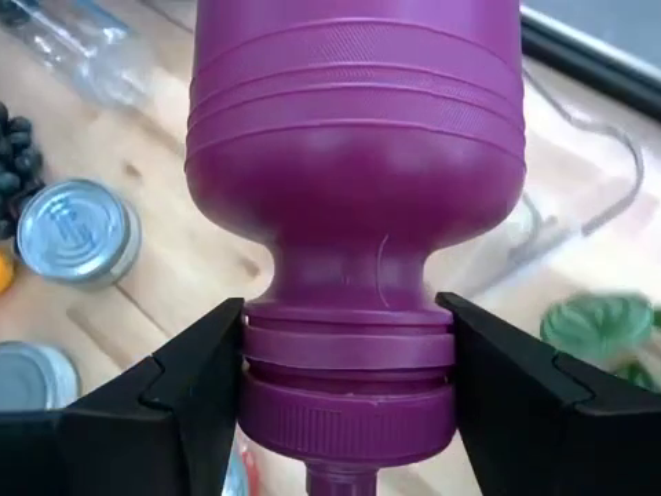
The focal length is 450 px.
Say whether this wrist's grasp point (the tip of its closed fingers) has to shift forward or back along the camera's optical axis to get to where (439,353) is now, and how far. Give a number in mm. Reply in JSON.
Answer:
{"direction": "back", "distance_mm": 26}

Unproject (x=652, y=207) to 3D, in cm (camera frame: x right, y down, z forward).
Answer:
(23.7, -3.0, 34.2)

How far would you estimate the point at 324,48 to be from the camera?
75 mm

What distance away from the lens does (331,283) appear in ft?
0.276

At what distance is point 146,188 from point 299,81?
0.350m

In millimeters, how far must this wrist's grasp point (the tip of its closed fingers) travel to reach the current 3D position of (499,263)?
262

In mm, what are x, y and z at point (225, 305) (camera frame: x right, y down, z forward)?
(-24, 13, 99)

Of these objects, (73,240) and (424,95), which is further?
(73,240)

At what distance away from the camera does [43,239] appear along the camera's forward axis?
1.093 feet

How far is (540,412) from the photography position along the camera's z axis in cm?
6.6

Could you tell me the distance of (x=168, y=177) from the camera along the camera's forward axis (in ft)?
1.271

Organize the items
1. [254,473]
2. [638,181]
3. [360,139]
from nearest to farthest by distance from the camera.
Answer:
1. [360,139]
2. [254,473]
3. [638,181]

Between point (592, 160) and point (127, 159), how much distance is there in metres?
0.388

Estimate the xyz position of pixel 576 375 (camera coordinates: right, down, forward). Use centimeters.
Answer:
(3.6, 1.9, 6.9)

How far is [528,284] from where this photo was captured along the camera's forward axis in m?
0.336

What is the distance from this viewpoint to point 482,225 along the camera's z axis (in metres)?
0.089

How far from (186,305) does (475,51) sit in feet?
1.051

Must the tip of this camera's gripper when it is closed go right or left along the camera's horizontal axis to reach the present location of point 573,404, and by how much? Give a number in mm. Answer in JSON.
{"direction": "right", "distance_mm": 28}

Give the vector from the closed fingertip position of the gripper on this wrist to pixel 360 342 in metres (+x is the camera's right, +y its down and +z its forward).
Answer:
(0.001, -0.002, -0.031)

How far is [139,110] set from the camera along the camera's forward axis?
408 millimetres

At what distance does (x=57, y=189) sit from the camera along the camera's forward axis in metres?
0.343

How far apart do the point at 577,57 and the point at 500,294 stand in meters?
0.198

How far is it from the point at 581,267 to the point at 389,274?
304mm

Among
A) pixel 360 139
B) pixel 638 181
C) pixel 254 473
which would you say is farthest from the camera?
pixel 638 181

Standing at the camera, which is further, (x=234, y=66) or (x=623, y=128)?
(x=623, y=128)

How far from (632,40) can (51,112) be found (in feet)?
1.672

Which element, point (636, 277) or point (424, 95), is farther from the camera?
point (636, 277)
